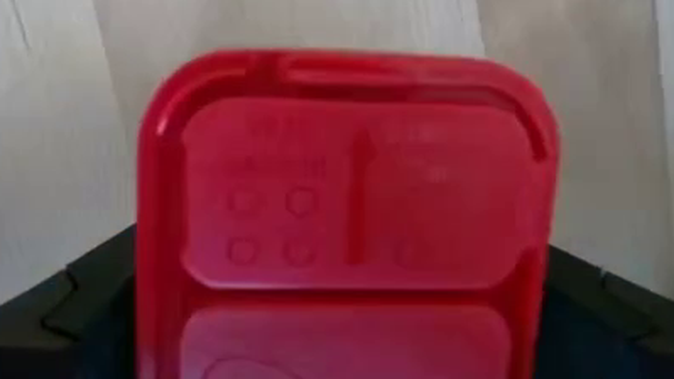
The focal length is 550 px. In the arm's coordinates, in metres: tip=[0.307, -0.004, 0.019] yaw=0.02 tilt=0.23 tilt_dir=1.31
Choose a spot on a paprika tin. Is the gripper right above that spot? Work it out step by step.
Paprika tin: pixel (348, 237)
Going straight down, the gripper lands at: (321, 226)
Gap right in the image ≈ -0.005 m (as if seen from straight overhead; perspective puts the point's pixel right of the landing spot)
Gap up in the image ≈ 0.014 m (as if seen from straight overhead; perspective puts the point's pixel below the landing spot)
Image right, in the arm's axes = (cos(yaw), sin(yaw)) = (cos(0.02), sin(0.02)) = (1.000, 0.020)
Image up, in the arm's axes = (-sin(yaw), cos(yaw)) = (-0.020, 1.000)
Move = gap right * image right + gap up * image up = -0.005 * (1.000, 0.020) + 0.014 * (-0.020, 1.000) = (-0.005, 0.014) m
New position = tip + move = (0.307, -0.004) + (-0.005, 0.014) = (0.302, 0.010) m
Length of the move = sqrt((-0.005)^2 + 0.014^2) = 0.015 m
Lined up (within 0.02 m)? 0.015 < 0.02, so yes
